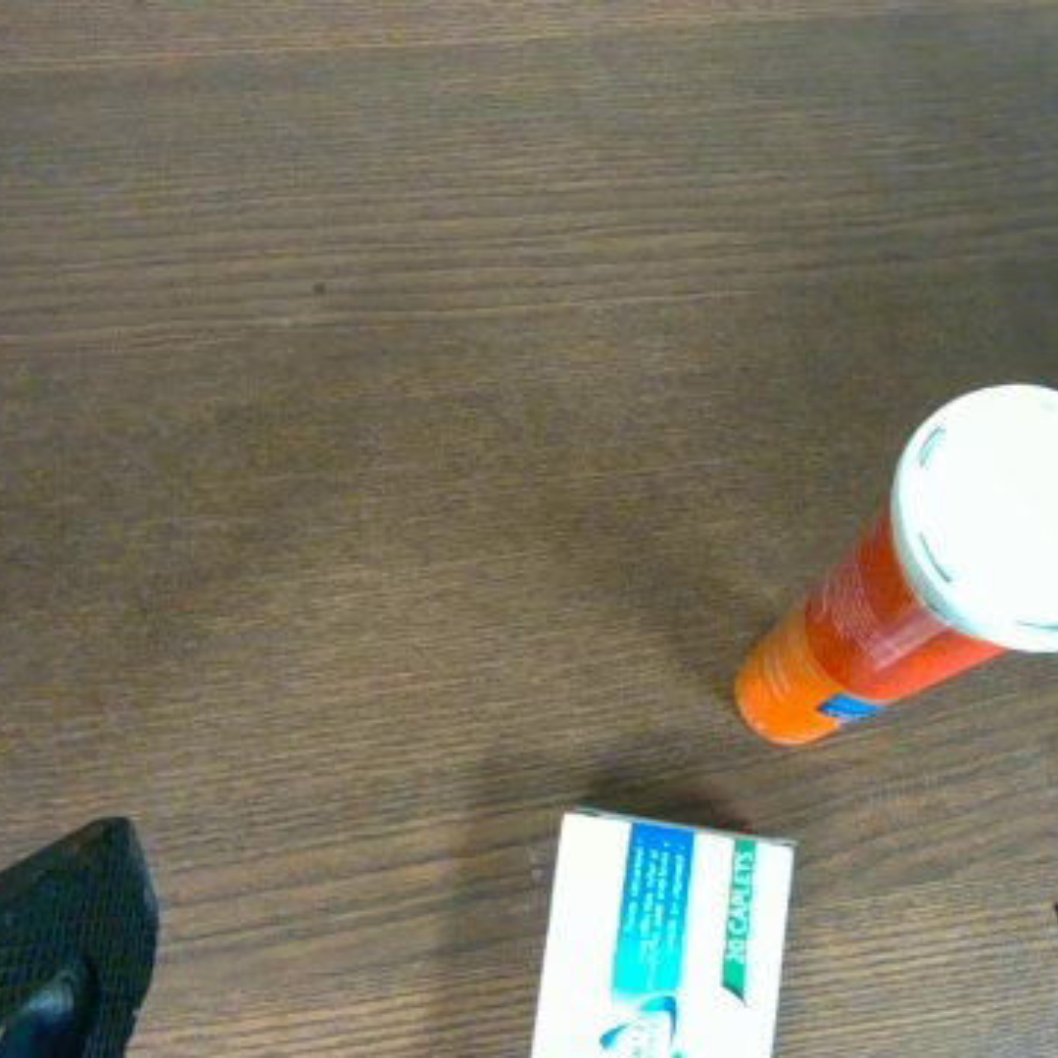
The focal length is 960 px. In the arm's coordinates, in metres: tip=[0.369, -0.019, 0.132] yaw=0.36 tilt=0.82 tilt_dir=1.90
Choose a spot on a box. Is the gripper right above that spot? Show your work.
Box: at (665, 938)
Spot straight below the gripper: (596, 880)
Gap right in the picture ≈ 0.014 m
Gap up in the picture ≈ -0.012 m
Picture right, in the arm's axes = (cos(yaw), sin(yaw)) = (cos(0.36), sin(0.36)) = (0.936, 0.352)
Picture up, in the arm's axes = (-sin(yaw), cos(yaw)) = (-0.352, 0.936)
Move = gap right × picture right + gap up × picture up = 0.014 × (0.936, 0.352) + (-0.012) × (-0.352, 0.936) = (0.017, -0.006) m
Target = tip + move = (0.369, -0.019) + (0.017, -0.006) = (0.386, -0.025) m
Length of the move = √(0.017² + (-0.006)²) = 0.018 m
Lined up (within 0.02 m)? 0.018 < 0.02, so yes
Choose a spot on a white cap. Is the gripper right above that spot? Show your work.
White cap: at (1033, 527)
Spot straight below the gripper: (596, 880)
Gap right in the picture ≈ 0.051 m
Gap up in the picture ≈ 0.039 m
Picture right, in the arm's axes = (cos(yaw), sin(yaw)) = (cos(0.36), sin(0.36)) = (0.936, 0.352)
Picture up, in the arm's axes = (-sin(yaw), cos(yaw)) = (-0.352, 0.936)
Move = gap right × picture right + gap up × picture up = 0.051 × (0.936, 0.352) + 0.039 × (-0.352, 0.936) = (0.034, 0.054) m
Target = tip + move = (0.369, -0.019) + (0.034, 0.054) = (0.403, 0.035) m
Length of the move = √(0.034² + 0.054²) = 0.064 m
Lined up (within 0.02 m)? 0.064 ≥ 0.02, so no
